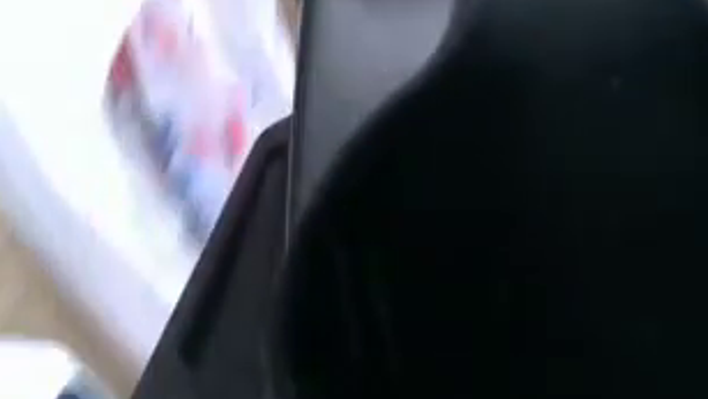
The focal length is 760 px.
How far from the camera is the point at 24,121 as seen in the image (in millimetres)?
323

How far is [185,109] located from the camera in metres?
0.480

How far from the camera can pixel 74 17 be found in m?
0.316

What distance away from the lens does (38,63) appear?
1.042ft

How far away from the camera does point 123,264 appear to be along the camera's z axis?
372 mm

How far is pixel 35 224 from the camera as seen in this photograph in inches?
13.92

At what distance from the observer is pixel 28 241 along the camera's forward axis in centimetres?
36.9

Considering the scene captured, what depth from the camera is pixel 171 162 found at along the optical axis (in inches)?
20.20

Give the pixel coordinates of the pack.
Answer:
[363, 21]

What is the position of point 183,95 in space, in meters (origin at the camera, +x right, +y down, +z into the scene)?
(-0.107, -0.066, 0.471)
